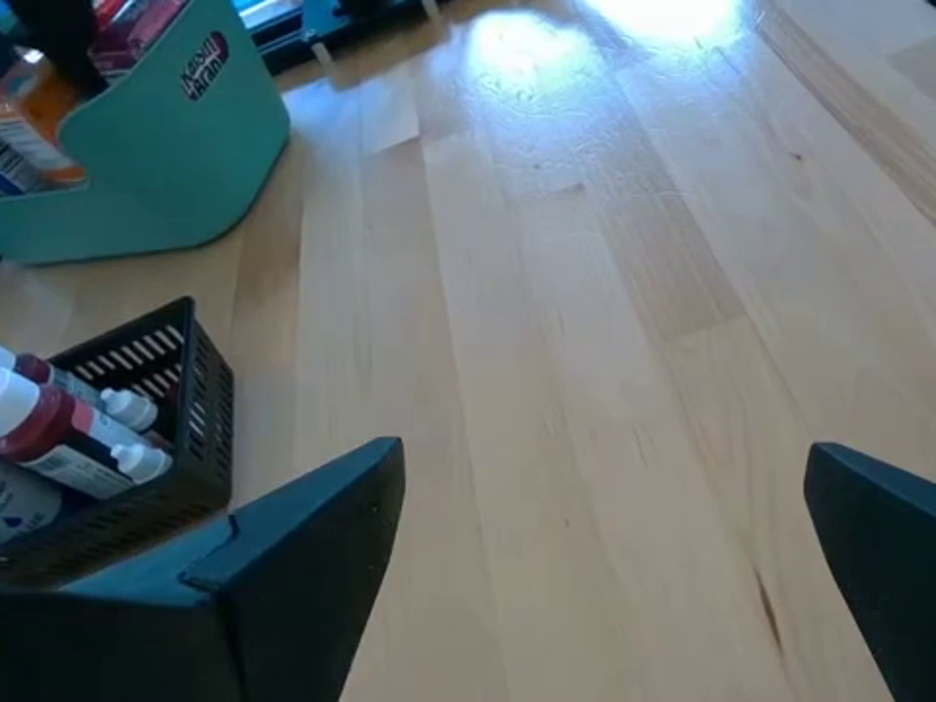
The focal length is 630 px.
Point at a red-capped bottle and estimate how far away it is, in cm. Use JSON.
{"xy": [45, 429], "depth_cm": 26.9}
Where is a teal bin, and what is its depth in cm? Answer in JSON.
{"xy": [176, 139], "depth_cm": 40.5}
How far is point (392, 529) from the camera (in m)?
0.103
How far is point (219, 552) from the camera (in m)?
0.065
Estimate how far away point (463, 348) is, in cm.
32.9
